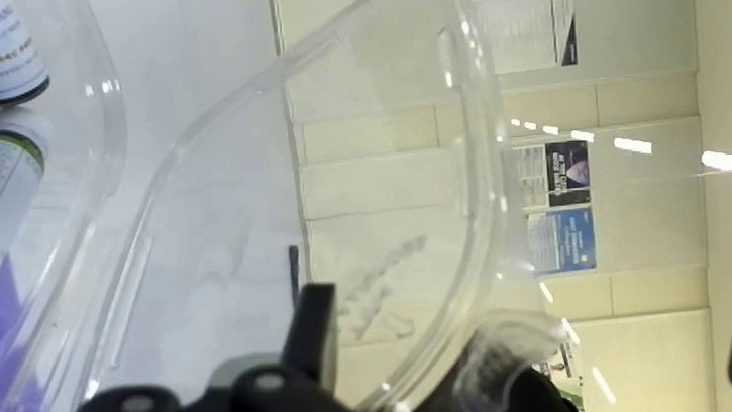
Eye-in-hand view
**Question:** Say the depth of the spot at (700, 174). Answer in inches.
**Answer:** 184.5 in

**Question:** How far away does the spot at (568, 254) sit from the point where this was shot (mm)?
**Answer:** 4918 mm

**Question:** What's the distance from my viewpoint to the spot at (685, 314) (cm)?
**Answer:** 491.3 cm

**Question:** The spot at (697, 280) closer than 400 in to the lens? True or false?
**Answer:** True

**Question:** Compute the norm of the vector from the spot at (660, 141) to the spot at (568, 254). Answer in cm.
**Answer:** 94.1 cm

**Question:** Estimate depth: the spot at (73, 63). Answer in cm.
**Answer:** 28.3 cm

